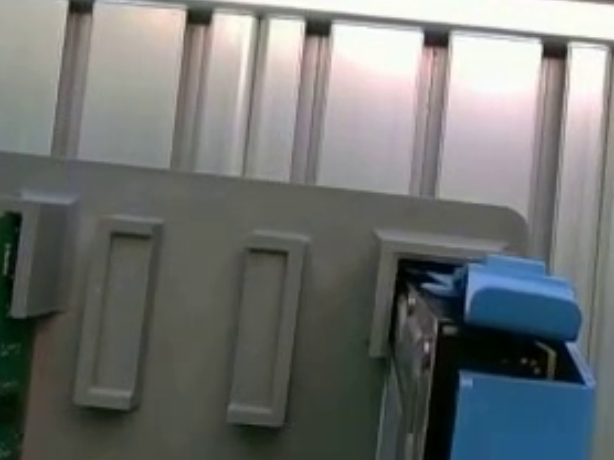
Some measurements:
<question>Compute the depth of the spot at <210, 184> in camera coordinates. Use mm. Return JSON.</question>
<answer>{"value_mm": 283}</answer>
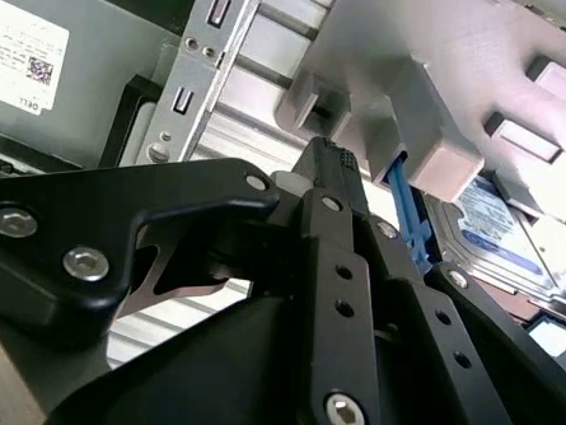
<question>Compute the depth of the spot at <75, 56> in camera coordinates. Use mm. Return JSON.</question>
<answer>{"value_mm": 204}</answer>
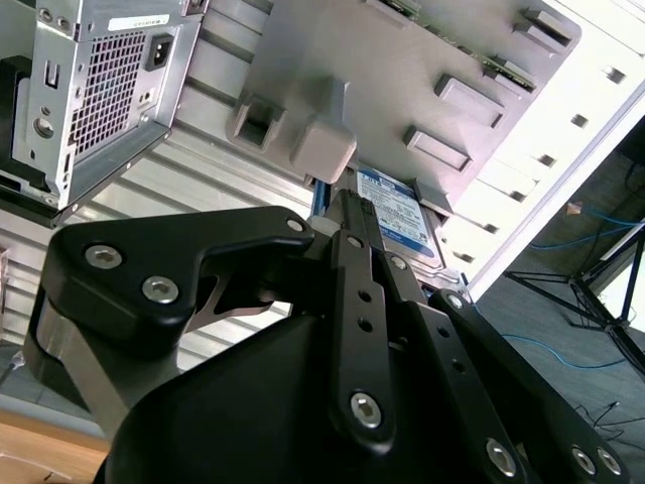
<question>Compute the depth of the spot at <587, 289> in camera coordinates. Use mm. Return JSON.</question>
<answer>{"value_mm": 1191}</answer>
